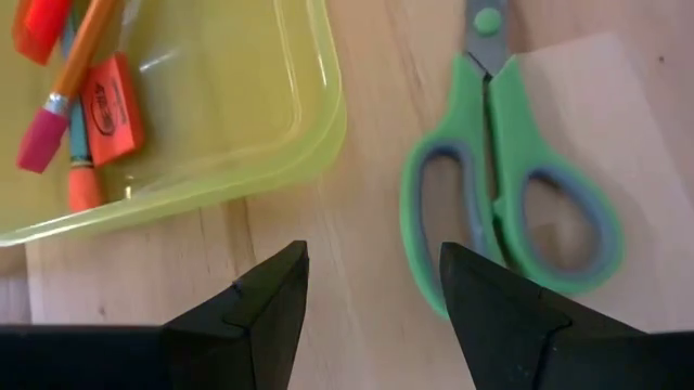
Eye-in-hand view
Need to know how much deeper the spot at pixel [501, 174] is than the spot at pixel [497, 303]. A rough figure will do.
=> ~6 cm
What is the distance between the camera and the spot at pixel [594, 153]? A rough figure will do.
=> ~13 cm
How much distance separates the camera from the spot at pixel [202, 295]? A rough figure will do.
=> ~14 cm
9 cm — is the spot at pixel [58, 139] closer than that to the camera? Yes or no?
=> no
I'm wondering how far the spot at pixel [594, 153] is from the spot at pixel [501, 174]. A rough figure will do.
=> ~4 cm
